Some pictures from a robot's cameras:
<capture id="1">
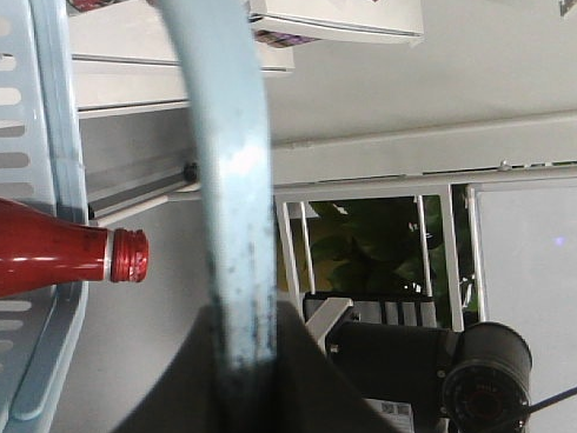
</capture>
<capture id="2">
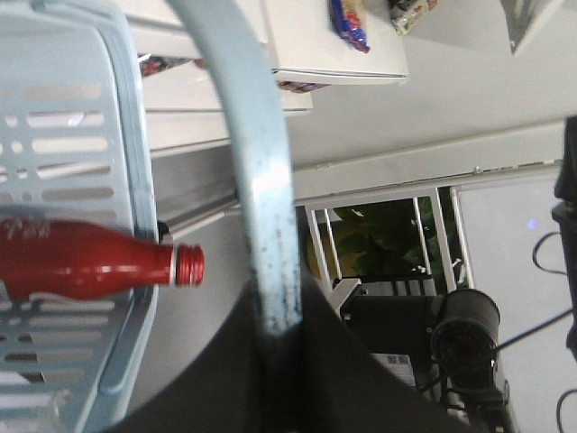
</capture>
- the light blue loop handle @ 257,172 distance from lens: 83mm.
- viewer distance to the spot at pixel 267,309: 90mm.
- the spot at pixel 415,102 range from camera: 1437mm.
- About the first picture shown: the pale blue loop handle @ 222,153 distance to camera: 80mm.
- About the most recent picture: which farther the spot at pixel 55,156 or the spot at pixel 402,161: The spot at pixel 402,161.
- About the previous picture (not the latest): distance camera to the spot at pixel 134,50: 797mm.
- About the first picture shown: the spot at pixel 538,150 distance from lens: 1402mm.
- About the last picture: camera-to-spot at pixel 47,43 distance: 263mm.
